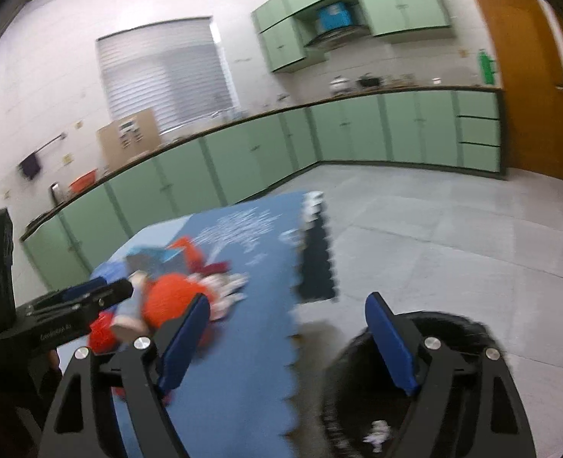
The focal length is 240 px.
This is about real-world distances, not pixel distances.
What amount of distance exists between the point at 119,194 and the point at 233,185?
1.013m

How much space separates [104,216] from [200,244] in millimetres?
1475

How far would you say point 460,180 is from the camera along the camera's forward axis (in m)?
1.445

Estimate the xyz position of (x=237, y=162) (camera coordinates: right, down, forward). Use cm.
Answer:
(-39.8, -60.9, 205.4)

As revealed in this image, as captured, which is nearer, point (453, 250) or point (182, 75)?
point (453, 250)

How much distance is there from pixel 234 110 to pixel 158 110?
0.902 meters

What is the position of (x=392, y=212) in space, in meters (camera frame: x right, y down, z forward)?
(0.695, -0.109, 1.346)

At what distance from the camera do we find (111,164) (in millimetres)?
1516

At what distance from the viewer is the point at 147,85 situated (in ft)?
5.782

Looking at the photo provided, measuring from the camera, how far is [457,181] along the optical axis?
4.763 feet

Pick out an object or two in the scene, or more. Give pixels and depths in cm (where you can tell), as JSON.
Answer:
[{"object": "bin", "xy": [364, 406], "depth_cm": 39.7}, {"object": "white crumpled tissue", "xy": [377, 437]}]

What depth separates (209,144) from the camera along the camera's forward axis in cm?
184.6

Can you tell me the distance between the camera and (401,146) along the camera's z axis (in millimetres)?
1894

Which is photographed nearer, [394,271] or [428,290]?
[428,290]

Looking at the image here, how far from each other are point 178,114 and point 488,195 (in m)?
2.841

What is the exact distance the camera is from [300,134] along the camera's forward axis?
2.493 m

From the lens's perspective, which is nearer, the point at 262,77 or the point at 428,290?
the point at 428,290

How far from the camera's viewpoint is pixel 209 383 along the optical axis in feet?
0.585
